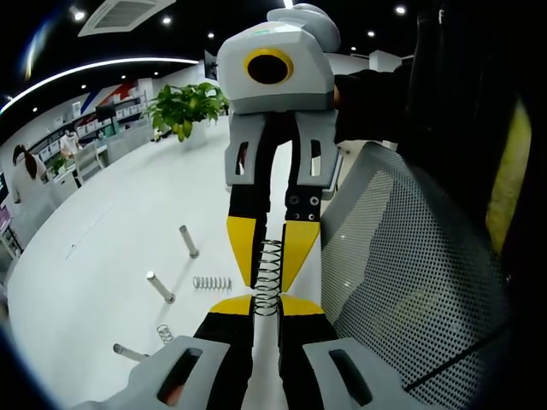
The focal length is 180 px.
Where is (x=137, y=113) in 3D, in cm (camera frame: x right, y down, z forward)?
(-423.7, -315.6, 395.0)

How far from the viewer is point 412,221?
0.138 meters

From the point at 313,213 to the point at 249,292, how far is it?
155 mm

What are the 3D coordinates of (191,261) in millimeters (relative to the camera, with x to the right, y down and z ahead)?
(-120, 76, 251)

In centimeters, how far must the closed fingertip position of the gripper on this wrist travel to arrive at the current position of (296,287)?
11.2

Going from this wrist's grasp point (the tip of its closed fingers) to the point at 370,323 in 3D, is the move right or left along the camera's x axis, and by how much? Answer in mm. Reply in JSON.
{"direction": "right", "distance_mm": 98}

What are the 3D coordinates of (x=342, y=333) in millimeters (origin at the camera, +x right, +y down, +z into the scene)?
(84, 141, 162)

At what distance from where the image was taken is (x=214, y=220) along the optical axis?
1.082ft

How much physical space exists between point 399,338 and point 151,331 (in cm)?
26.8

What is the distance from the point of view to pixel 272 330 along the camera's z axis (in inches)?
6.76

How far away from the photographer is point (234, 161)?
0.125 m

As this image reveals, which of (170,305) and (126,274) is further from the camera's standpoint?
(126,274)

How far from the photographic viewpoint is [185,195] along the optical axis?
410 millimetres

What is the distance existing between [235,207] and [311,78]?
0.320ft

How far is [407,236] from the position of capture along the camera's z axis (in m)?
0.141

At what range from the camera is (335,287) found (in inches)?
8.50

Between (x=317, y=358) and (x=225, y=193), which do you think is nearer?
(x=317, y=358)

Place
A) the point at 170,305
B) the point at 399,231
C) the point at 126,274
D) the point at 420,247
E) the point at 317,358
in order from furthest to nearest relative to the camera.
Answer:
the point at 126,274
the point at 170,305
the point at 399,231
the point at 420,247
the point at 317,358

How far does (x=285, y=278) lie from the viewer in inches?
4.17

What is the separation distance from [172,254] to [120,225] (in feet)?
0.694

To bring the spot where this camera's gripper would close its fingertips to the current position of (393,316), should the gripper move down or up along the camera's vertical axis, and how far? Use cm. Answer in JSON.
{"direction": "down", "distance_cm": 3.6}

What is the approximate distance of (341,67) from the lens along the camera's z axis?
3355mm

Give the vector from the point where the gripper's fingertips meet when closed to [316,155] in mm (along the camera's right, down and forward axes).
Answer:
(28, -97, 1)

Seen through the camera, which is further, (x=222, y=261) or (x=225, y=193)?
(x=225, y=193)

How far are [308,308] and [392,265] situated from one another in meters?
0.122

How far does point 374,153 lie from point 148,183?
613 millimetres

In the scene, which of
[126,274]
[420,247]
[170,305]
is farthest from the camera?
[126,274]
